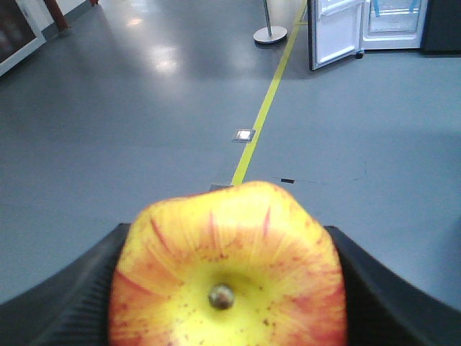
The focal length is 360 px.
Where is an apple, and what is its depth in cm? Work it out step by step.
Pixel: (233, 267)
Edge pixels: (117, 263), (339, 263)
Size in pixels = 339 - 117 = 222 px
Real size ≈ 6.0 cm
Depth = focal length · real size / size in pixels = 360 · 6.0 / 222 = 9.7 cm
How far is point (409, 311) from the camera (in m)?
0.07
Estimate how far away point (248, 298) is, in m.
0.09
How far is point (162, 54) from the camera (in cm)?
305.5
